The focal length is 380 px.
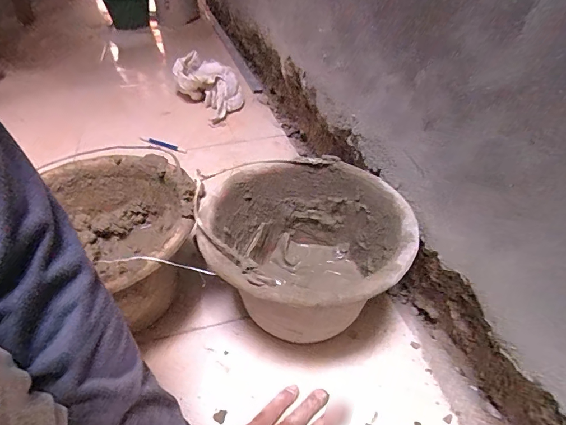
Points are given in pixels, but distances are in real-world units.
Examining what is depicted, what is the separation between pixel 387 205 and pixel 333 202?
0.304 ft

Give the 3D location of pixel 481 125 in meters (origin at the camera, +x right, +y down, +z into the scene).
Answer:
(0.176, -0.077, 0.338)

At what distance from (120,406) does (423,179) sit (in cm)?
37.4

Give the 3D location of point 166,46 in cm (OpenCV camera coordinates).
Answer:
(-67.4, -95.8, 217.5)

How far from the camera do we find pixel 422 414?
16.64 inches

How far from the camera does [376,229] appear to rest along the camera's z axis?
1.659 feet

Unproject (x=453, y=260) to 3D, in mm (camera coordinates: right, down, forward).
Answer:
(182, 52, 407)

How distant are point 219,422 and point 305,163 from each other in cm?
34.1

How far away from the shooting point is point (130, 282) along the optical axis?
1.225 feet

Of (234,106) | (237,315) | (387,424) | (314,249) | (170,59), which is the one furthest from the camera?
(170,59)

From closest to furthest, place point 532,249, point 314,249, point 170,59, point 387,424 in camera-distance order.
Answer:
point 532,249, point 387,424, point 314,249, point 170,59

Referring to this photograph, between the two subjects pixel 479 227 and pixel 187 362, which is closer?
pixel 479 227

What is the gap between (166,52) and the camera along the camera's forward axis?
7.148 feet

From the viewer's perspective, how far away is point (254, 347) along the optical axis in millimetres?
486

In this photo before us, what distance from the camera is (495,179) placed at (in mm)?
329

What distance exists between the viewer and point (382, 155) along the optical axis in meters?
0.517

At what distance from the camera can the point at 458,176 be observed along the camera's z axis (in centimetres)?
37.6

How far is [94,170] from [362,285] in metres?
0.413

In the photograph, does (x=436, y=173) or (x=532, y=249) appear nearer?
(x=532, y=249)

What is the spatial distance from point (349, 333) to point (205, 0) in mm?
2174

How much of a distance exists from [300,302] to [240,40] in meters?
1.472

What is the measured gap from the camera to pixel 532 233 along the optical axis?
308 millimetres

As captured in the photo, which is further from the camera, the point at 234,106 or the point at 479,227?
the point at 234,106
